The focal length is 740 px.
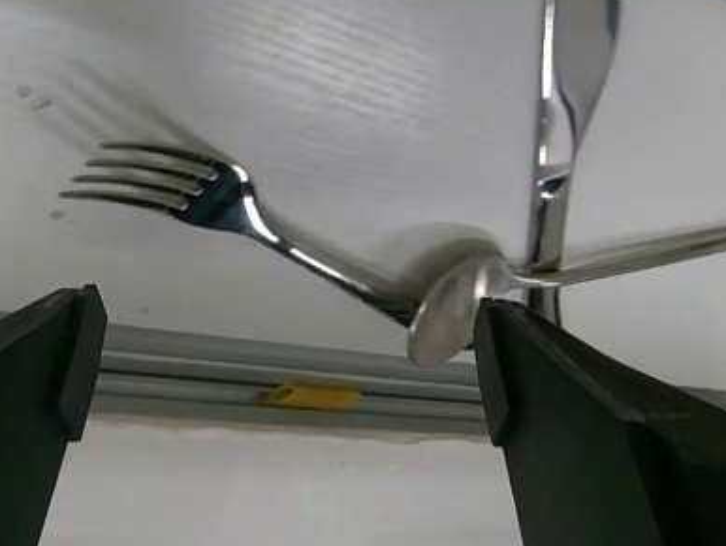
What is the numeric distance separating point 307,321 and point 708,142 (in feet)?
0.517

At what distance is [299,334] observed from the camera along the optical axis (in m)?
0.285

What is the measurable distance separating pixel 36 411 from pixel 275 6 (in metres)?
0.114

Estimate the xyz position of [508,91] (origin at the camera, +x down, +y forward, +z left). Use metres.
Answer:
(-0.055, 0.224, -0.044)

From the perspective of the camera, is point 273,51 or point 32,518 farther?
point 273,51

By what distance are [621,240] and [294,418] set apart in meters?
0.155

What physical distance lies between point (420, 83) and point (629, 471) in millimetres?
150

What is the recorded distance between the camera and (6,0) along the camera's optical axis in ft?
0.533

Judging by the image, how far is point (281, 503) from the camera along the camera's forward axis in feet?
1.197

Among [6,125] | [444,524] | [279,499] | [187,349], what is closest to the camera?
[6,125]

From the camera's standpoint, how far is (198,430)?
11.88 inches

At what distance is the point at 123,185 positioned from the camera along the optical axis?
0.210 meters

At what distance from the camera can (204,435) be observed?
306 millimetres

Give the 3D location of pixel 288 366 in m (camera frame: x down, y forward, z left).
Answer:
(0.037, 0.300, 0.030)

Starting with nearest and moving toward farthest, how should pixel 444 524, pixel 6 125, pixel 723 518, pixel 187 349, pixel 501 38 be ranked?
pixel 723 518
pixel 6 125
pixel 501 38
pixel 187 349
pixel 444 524

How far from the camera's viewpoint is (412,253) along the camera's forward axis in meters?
0.267

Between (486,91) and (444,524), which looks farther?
(444,524)

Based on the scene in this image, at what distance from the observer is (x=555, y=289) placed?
0.304m

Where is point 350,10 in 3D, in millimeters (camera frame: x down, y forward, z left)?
(-69, 190, 3)

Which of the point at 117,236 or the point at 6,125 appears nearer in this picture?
the point at 6,125

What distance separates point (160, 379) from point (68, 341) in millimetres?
149

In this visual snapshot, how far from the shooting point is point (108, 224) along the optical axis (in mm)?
220

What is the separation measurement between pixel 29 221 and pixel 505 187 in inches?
6.05
